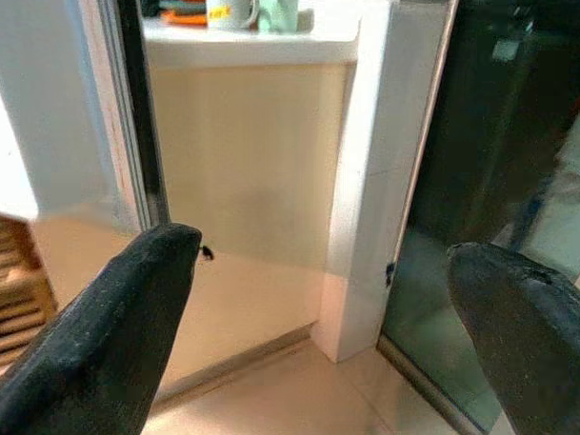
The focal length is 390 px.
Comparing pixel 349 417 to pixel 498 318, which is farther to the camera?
pixel 349 417

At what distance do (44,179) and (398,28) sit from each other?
548 mm

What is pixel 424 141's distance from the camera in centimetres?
75.9

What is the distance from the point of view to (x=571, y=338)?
0.062 meters

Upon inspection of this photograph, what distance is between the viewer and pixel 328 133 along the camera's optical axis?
0.706m

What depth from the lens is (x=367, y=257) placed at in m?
0.837

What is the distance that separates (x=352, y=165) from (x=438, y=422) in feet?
2.092

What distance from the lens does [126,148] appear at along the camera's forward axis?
28.2cm

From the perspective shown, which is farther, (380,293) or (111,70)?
(380,293)

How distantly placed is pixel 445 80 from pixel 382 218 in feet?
0.985

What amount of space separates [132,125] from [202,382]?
798 mm

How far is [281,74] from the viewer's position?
1.936 feet

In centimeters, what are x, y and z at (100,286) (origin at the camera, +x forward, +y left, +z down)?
(6.7, 3.3, 1.2)

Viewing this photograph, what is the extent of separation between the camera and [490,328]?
83 mm

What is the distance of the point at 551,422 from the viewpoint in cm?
6.8

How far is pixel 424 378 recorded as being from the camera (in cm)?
95.7

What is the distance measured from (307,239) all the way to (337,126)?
25.0 centimetres

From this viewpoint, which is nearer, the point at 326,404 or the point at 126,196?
the point at 126,196

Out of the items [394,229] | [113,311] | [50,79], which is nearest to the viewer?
[113,311]

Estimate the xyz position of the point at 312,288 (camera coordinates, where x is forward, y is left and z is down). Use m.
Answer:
(0.918, -0.055, 0.169)

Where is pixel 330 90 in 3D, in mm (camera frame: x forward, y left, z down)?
(660, -69, -218)

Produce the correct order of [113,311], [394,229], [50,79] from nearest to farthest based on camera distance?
[113,311] → [50,79] → [394,229]

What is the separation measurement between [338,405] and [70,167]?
84.2 centimetres
